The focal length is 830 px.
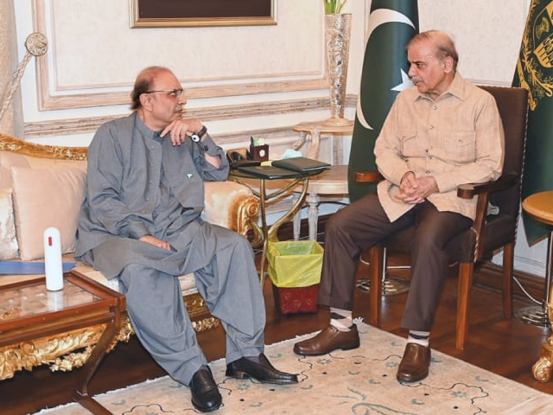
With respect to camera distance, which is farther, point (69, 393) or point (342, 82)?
point (342, 82)

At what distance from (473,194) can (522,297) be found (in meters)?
1.11

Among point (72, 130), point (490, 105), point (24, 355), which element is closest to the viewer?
point (24, 355)

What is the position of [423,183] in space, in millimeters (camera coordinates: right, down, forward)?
(616, -99, 3458)

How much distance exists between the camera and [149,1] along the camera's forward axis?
4.23 metres

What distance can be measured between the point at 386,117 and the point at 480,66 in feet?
2.30

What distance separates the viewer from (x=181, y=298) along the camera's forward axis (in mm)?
3157

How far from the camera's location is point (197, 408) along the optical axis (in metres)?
2.97

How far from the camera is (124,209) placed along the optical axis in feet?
10.7

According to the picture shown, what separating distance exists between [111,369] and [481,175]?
171 centimetres

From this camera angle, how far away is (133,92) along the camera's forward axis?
11.1ft

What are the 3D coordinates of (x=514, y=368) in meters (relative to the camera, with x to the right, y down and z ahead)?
(0.96, 0.65, 3.35)

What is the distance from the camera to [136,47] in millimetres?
4259

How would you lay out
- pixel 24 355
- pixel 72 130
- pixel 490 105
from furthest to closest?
pixel 72 130
pixel 490 105
pixel 24 355

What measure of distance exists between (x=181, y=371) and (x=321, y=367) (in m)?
0.62

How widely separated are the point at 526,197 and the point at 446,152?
19.7 inches

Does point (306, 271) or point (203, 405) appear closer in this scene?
point (203, 405)

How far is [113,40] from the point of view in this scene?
4170 mm

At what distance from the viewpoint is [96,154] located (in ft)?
10.8

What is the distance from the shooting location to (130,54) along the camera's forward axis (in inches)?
167

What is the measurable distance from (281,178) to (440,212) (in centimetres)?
74

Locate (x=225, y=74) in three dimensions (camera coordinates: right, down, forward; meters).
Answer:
(-0.29, -0.74, 4.64)

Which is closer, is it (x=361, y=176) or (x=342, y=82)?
(x=361, y=176)
